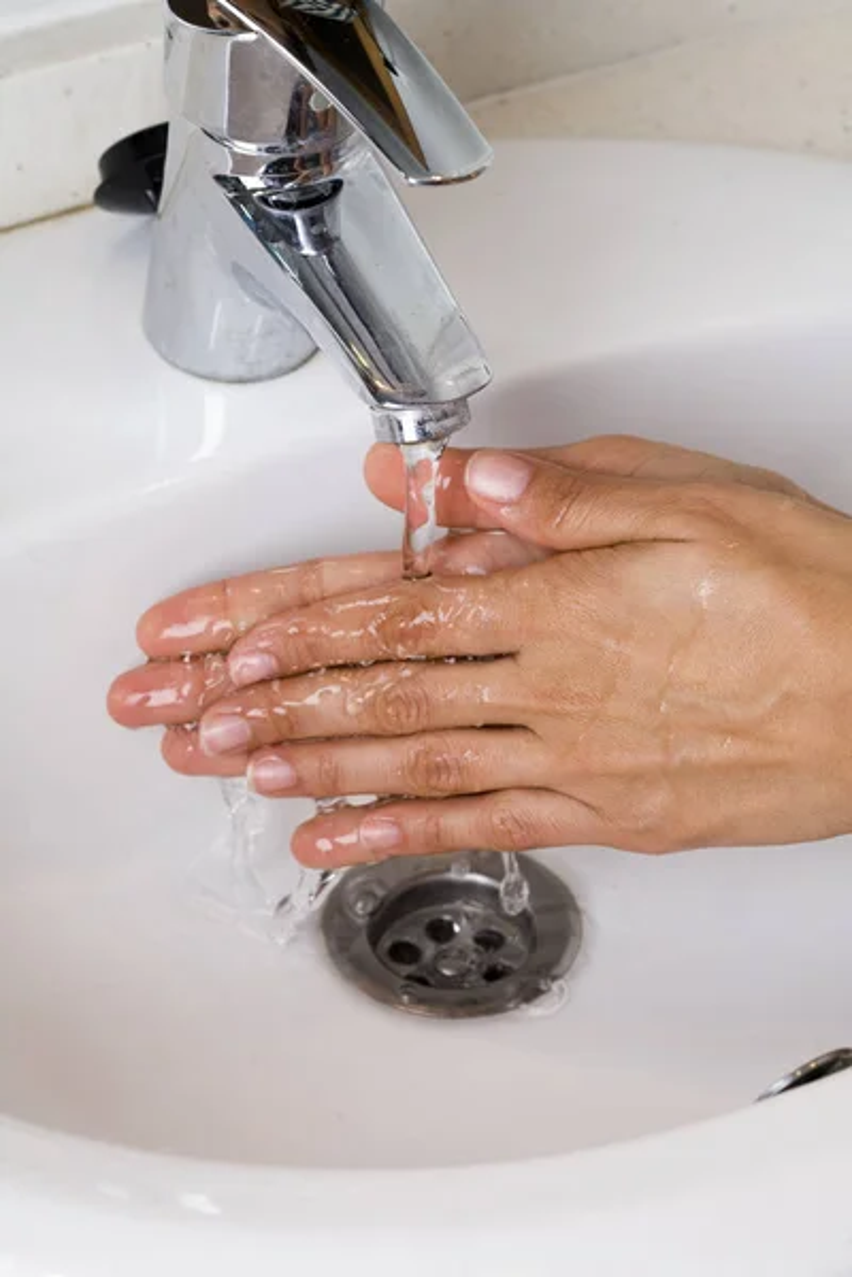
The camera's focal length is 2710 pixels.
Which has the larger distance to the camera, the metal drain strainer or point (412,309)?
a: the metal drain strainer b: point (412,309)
a: the metal drain strainer
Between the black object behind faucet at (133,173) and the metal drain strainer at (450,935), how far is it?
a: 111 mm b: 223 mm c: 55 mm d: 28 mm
b: 223 mm
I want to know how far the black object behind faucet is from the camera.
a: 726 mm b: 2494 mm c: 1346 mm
a: 726 mm
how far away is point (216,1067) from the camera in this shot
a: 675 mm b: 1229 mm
a: 675 mm
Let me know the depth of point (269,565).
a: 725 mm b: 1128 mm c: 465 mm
a: 725 mm
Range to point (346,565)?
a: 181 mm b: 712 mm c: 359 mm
b: 712 mm
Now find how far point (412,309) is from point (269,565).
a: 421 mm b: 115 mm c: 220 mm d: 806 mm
b: 115 mm
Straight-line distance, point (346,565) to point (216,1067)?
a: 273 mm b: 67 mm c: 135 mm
c: 135 mm
